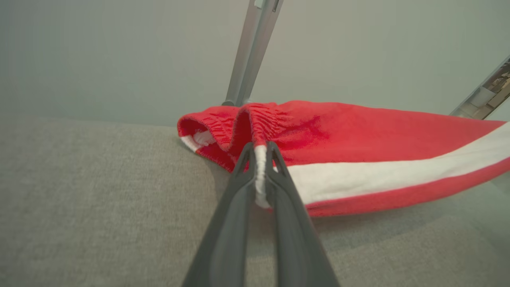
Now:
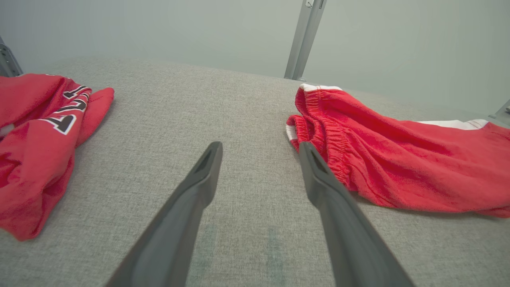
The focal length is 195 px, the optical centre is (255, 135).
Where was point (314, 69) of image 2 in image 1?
[264, 89]
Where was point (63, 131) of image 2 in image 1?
out of view
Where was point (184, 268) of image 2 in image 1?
on the gripper
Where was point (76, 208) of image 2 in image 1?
out of view
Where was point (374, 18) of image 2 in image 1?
[338, 32]
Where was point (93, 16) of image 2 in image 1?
out of view
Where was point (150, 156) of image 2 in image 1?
out of view
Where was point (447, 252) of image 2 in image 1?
out of view
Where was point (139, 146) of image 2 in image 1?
out of view
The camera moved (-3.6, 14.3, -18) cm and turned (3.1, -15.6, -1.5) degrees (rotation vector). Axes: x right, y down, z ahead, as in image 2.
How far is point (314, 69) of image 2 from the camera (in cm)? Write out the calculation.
Same point in image 1: (264, 89)
Lens distortion: small
Corrected for the turn = (264, 89) rotated by (-3.1, 15.6, 1.5) degrees = (320, 99)
Shift in y = 99 - 69 = 30 px
Pixels from centre = 99 - 135 = -36 px
Depth = (focal length · move down - pixels from centre · move ahead) / shift = (195 · 14.3 - (-36) · (-18)) / 30 = (2788.5 - 648) / 30 = 2140.5 / 30 = 71.3 cm
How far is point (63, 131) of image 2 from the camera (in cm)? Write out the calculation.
Same point in image 1: out of view, so can't triangulate
Estimated depth ≈ 15.8 cm
